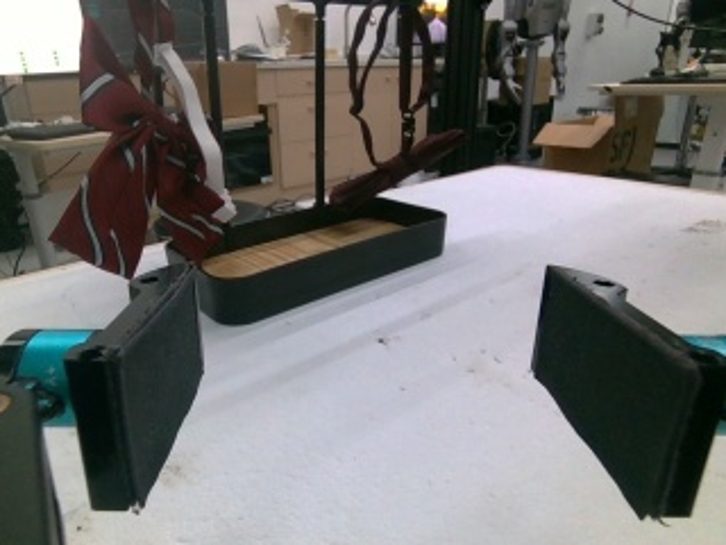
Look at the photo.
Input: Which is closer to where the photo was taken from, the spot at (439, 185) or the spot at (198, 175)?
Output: The spot at (198, 175)
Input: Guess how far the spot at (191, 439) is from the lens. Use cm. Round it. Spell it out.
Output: Nineteen centimetres
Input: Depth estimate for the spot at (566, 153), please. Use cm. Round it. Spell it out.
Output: Two hundred twenty-two centimetres
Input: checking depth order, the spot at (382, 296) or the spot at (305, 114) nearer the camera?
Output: The spot at (382, 296)
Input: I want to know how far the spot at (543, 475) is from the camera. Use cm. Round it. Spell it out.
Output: Eighteen centimetres
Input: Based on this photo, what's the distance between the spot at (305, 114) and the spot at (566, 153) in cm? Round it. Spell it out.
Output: One hundred fifty-three centimetres
